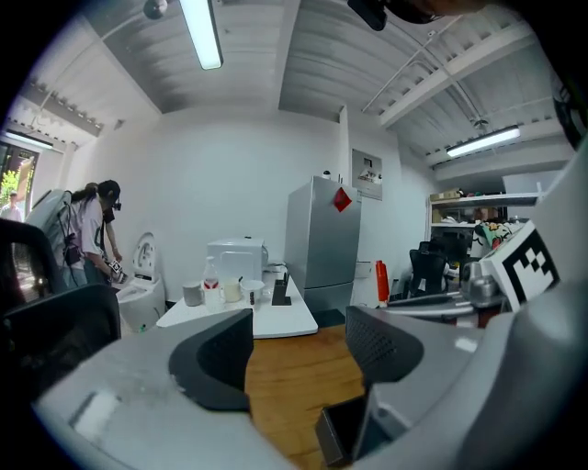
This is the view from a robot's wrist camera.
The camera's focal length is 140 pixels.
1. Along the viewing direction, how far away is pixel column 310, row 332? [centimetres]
About 43.1 cm.
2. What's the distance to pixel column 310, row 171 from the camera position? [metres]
About 1.489 m.
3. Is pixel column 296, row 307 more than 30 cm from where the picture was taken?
Yes.
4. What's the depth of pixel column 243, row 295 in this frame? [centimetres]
About 62.0 cm.
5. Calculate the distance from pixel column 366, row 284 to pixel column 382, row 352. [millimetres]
About 1757 mm.
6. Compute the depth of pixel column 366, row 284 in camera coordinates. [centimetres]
About 155.6 cm.
